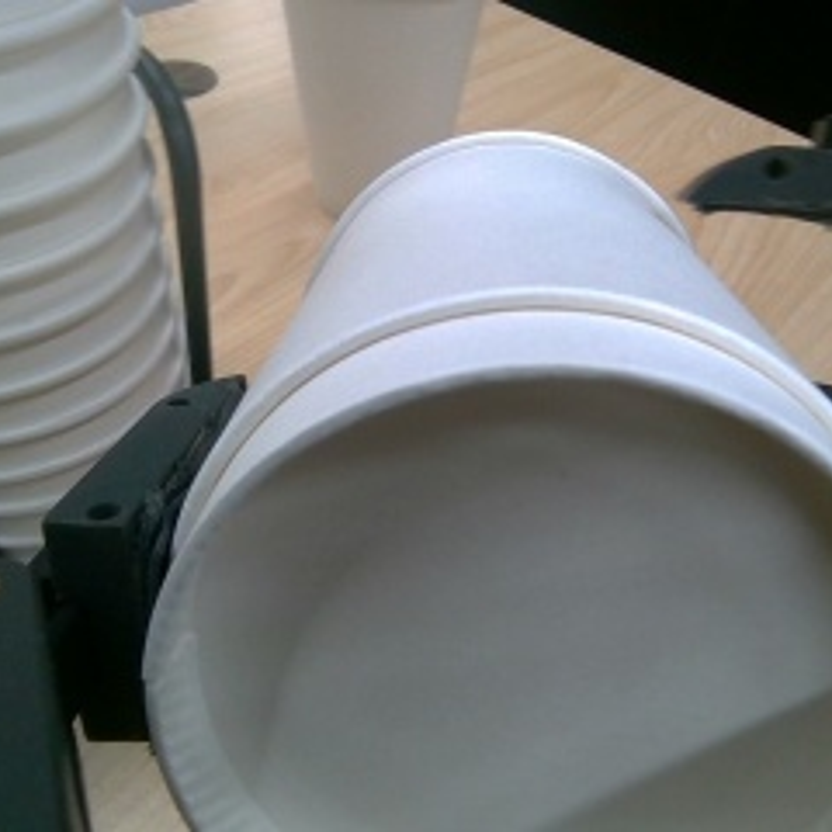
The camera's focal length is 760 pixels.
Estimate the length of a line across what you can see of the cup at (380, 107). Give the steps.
True size ≈ 6.5 cm
Opposite edges: (303, 107), (459, 107)
Apparent size = 459 − 303 = 156 px
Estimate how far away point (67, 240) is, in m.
0.146
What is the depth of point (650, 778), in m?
0.078
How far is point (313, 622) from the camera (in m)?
0.074
